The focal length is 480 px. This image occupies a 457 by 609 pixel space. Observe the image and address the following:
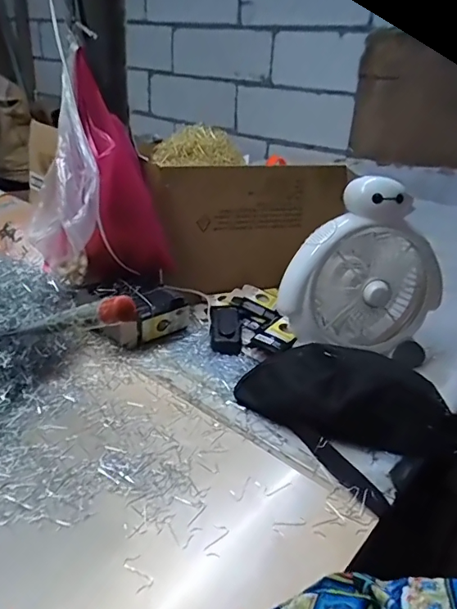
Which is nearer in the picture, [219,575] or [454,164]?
[219,575]

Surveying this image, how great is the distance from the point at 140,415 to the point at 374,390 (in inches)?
11.61

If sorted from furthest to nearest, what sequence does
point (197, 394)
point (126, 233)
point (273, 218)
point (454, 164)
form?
point (454, 164) → point (273, 218) → point (126, 233) → point (197, 394)

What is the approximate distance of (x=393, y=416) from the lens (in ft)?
1.754

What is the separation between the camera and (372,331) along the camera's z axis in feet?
2.565

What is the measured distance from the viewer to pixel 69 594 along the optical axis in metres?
0.409

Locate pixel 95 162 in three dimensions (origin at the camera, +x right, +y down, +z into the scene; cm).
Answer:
(-18.9, -20.1, 67.3)

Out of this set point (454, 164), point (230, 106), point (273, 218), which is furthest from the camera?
point (230, 106)

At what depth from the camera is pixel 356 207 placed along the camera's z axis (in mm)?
701

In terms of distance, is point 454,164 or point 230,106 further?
point 230,106

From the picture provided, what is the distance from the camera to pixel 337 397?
558 mm

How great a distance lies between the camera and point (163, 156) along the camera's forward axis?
1216 millimetres

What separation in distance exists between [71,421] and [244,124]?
2.087 m

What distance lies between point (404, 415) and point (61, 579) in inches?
15.02

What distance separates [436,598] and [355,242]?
1.739 ft

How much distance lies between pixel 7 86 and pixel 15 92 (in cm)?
4.2

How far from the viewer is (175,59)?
2306 millimetres

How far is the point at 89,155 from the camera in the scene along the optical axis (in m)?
0.673

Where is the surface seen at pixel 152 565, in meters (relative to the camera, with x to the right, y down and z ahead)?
(-0.069, 0.238, 0.433)

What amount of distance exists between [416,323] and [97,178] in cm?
54.2

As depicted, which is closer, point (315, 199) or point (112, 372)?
point (112, 372)

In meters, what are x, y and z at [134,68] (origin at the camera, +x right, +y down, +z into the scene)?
(-0.478, -1.205, 2.425)

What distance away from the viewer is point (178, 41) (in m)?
2.275
